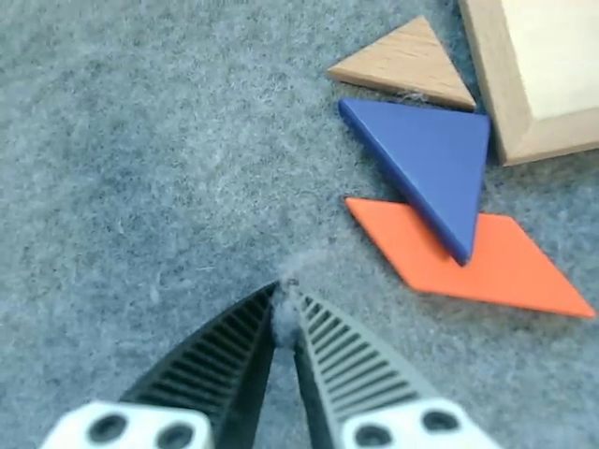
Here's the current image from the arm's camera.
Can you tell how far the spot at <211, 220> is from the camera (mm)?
151 millimeters
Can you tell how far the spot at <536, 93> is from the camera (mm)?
128 millimeters
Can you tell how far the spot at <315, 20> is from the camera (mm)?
151 millimeters
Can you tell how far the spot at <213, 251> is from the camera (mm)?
149 millimeters
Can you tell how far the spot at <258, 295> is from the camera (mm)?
123 millimeters
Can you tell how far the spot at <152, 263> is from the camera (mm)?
155 millimeters
